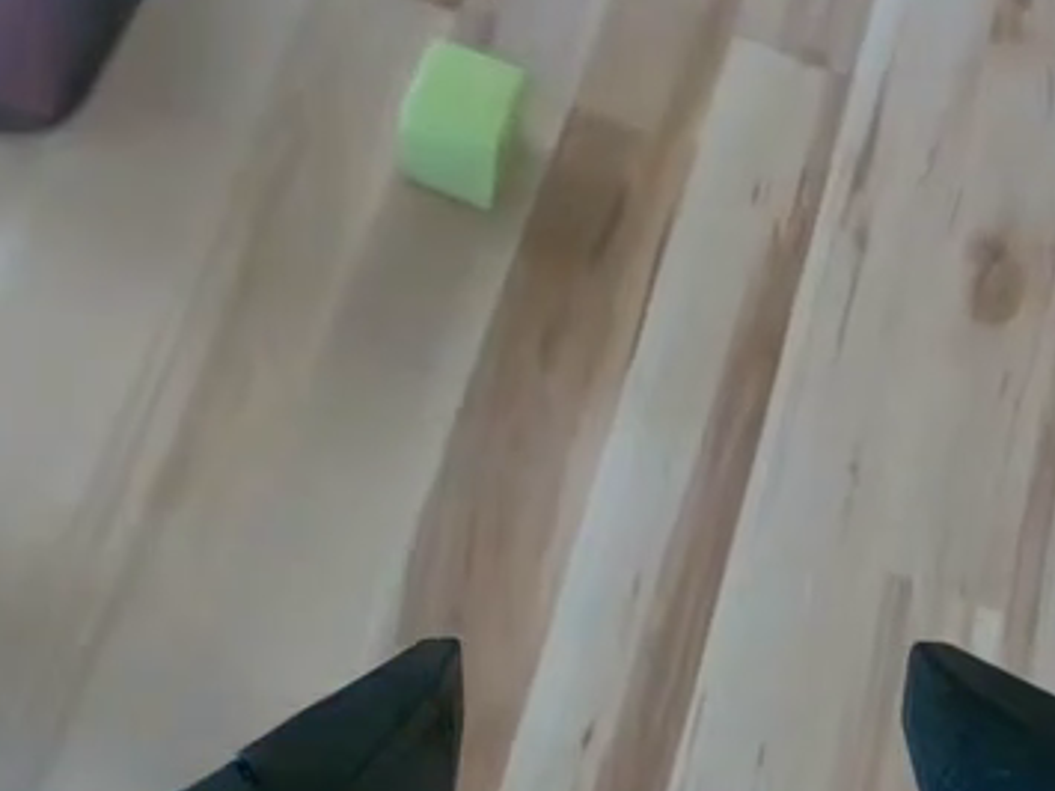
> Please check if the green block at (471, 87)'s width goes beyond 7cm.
No
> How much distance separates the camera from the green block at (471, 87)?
27.0cm
